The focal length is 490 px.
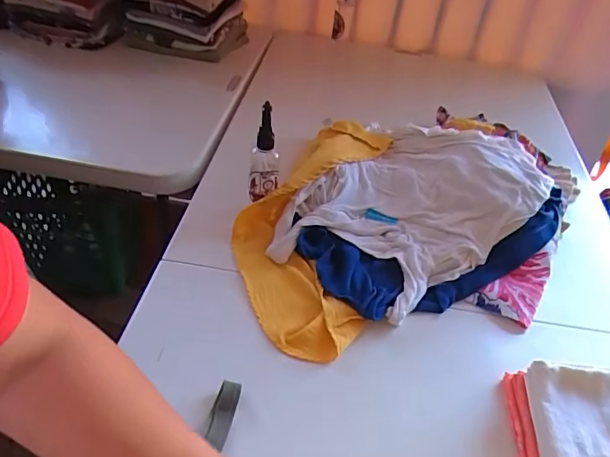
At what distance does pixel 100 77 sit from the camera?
1.273 meters

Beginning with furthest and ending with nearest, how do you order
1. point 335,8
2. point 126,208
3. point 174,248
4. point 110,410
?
point 126,208 → point 335,8 → point 174,248 → point 110,410

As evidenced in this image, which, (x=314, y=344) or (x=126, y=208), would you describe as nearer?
(x=314, y=344)

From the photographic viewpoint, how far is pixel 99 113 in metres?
1.319

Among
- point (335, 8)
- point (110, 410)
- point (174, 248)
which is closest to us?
point (110, 410)

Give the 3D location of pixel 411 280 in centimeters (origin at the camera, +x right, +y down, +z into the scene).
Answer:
(15.2, 7.4, 69.0)

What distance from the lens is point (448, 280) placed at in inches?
28.24

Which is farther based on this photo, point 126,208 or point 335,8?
point 126,208

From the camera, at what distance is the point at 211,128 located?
3.893 ft

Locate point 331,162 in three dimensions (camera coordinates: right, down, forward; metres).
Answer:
(0.043, -0.106, 0.788)

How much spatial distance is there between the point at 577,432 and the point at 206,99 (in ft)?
3.253

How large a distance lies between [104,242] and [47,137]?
330 mm

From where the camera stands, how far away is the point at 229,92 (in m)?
1.085

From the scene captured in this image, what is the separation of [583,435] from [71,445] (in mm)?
501

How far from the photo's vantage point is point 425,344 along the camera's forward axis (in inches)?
26.12

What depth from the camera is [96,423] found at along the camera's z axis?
0.335m

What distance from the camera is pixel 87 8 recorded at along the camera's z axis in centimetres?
113.7

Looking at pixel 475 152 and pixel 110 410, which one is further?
pixel 475 152

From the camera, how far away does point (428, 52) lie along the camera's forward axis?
149.4cm

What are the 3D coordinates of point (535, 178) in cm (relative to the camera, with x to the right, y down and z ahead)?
(36.6, -7.9, 76.1)

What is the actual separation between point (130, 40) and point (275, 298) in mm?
858

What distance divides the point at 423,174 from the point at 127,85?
2.803 feet

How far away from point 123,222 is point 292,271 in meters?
0.894
